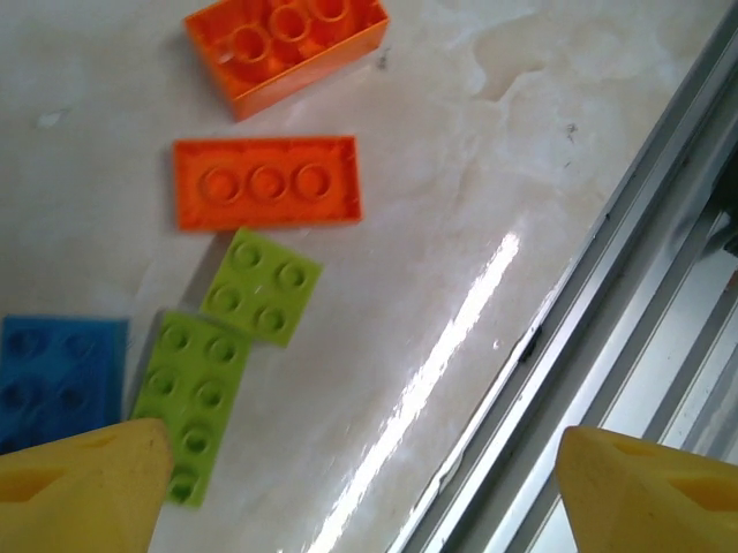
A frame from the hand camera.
[INFO] end effector lateral offset to the orange plate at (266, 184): 1.4 in to the left.
[INFO] gripper-frame in-plane gripper move to the orange brick: 1.1 in to the left, then 3.0 in up.
[INFO] fingers to the orange brick forward along the gripper's axis: 4.1 in.
[INFO] estimated depth of the orange plate: 6.4 in.
